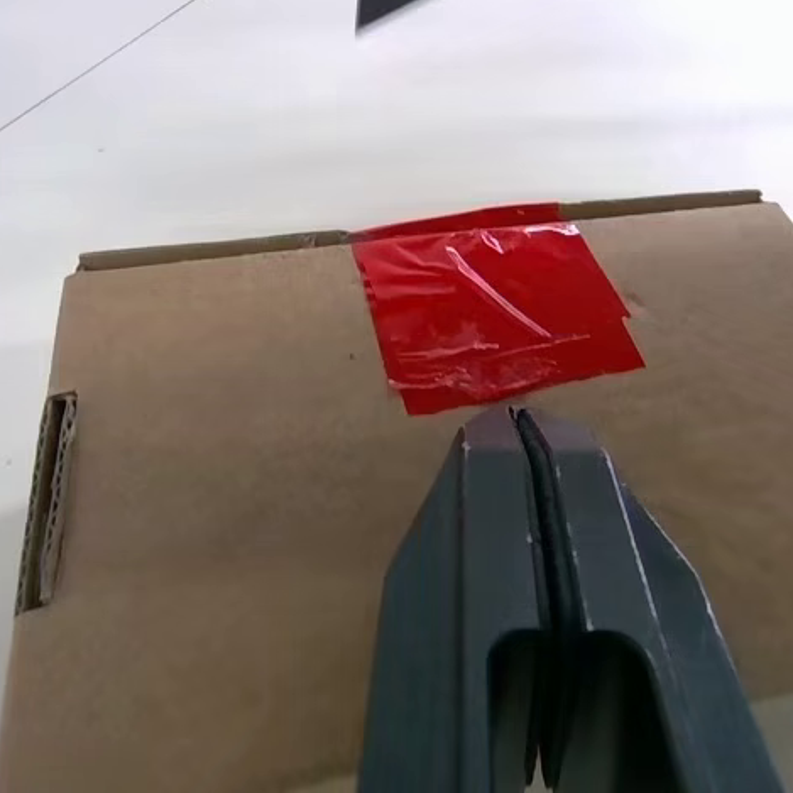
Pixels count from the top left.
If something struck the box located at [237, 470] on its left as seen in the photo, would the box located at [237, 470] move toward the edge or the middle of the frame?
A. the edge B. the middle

B. the middle

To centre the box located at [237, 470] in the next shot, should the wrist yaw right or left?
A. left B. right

A. left

